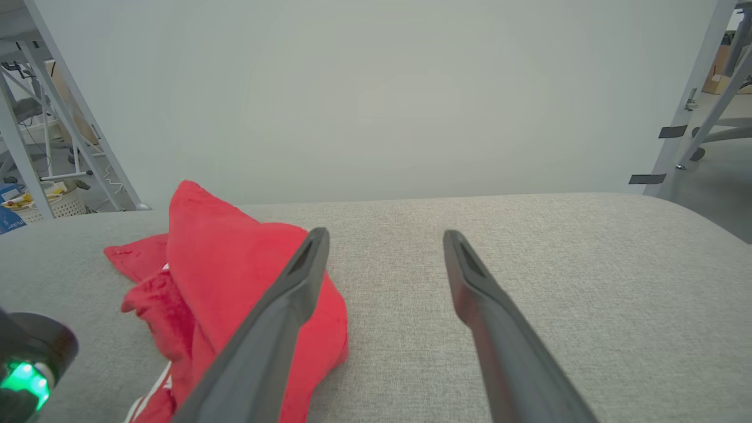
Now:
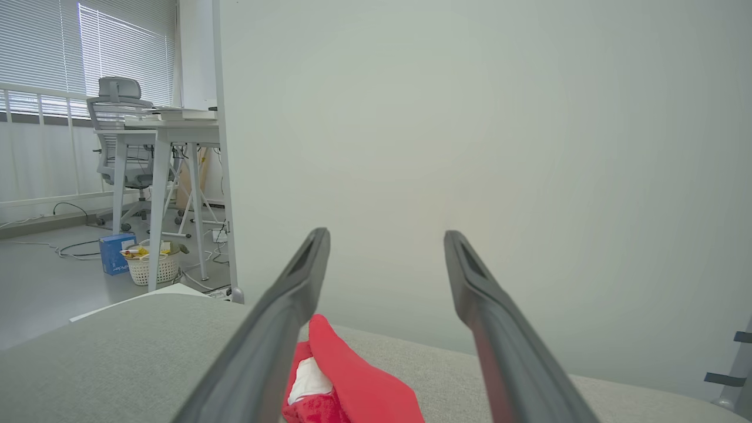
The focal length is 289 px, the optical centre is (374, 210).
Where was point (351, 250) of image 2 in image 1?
[252, 124]
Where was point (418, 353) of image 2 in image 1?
[336, 207]
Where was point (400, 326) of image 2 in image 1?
[330, 197]
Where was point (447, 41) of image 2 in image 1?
out of view
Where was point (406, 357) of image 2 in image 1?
[322, 213]
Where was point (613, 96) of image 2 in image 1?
out of view
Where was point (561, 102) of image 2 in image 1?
out of view
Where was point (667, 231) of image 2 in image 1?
[594, 23]
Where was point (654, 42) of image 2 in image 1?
out of view
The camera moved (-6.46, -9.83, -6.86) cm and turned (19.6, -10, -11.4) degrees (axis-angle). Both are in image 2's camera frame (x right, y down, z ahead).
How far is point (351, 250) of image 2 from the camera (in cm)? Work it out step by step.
Match in image 1: (252, 124)
Lens distortion: small
With the camera's turn undone = (252, 124) rotated by (-19.6, 10, 11.4) degrees = (320, 211)
Parallax in y = 211 − 250 = -39 px
Pixels from centre = 211 − 210 = 1 px
Depth = (focal length × move down − pixels from centre × move ahead) / parallax = (289 × (-9.83) − 1 × (-6.86)) / (-39) = (-2840.87 − (-6.86)) / (-39) = -2834.01 / (-39) = 72.7 cm
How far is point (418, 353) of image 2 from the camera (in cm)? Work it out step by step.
Match in image 1: (336, 207)
Lens distortion: small
With the camera's turn undone = (336, 207) rotated by (-19.6, 10, 11.4) degrees = (377, 306)
Parallax in y = 306 − 353 = -47 px
Pixels from centre = 306 − 210 = 96 px
Depth = (focal length × move down − pixels from centre × move ahead) / parallax = (289 × (-9.83) − 96 × (-6.86)) / (-47) = (-2840.87 − (-658.56)) / (-47) = -2182.31 / (-47) = 46.4 cm
